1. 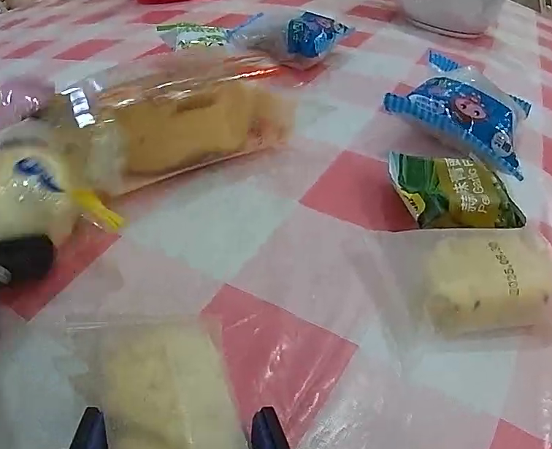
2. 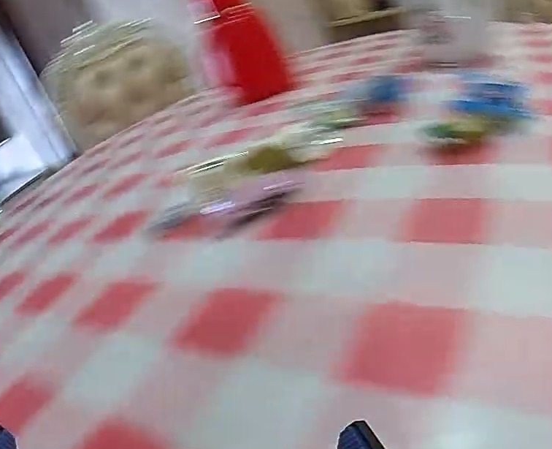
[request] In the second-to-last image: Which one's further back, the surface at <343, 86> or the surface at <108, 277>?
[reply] the surface at <343, 86>
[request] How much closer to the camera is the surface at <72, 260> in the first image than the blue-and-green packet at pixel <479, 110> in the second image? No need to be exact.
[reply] 0.21 metres
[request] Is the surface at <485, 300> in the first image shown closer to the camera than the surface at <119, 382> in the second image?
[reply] yes
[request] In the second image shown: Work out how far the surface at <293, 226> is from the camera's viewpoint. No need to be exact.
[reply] 0.35 metres
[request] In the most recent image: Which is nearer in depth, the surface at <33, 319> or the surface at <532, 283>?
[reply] the surface at <532, 283>
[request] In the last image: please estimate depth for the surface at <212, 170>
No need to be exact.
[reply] 0.42 metres
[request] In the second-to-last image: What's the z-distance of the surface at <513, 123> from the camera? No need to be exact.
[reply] 0.22 metres
